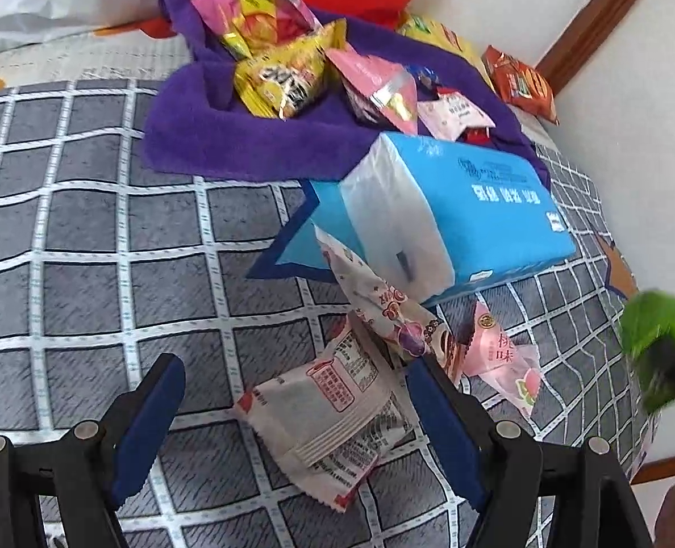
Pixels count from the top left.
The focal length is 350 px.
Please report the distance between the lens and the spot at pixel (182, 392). Maybe 4.1 in.
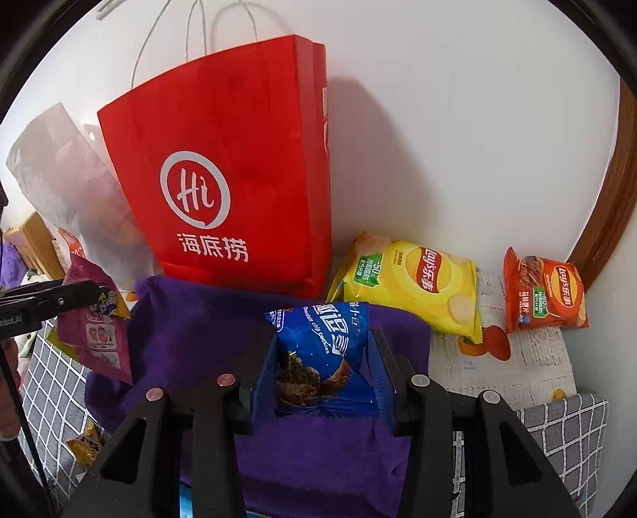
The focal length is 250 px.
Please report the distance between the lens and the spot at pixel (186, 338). Maybe 10.0 in.
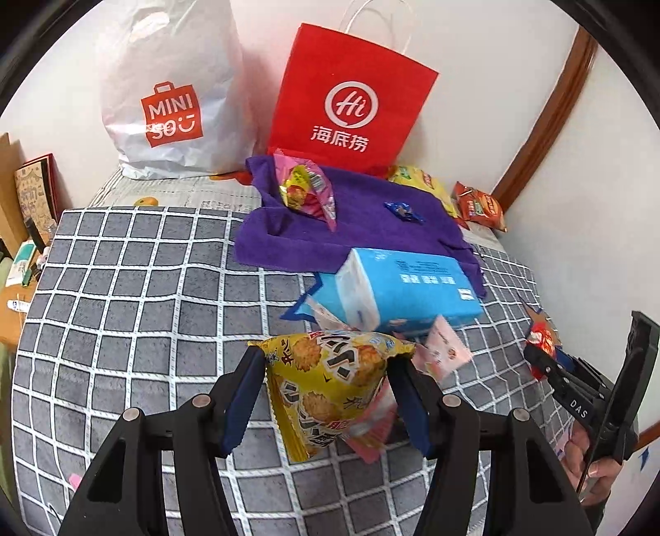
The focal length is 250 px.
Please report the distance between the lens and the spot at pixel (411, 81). Maybe 11.2 in.
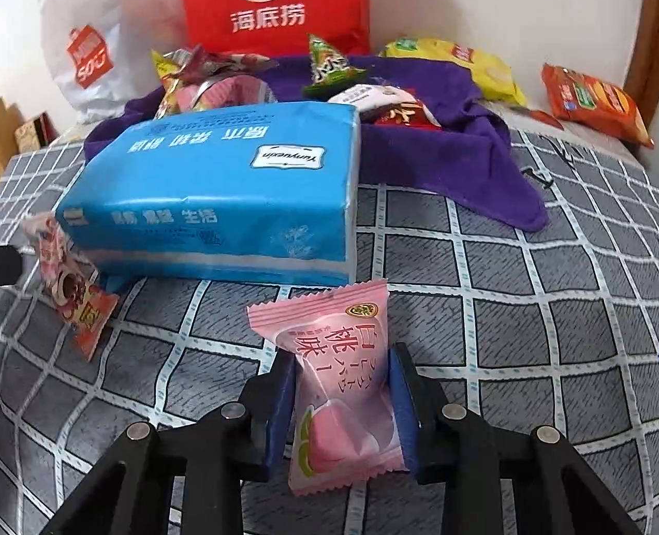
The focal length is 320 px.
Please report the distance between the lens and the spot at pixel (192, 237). Maybe 4.9 in.
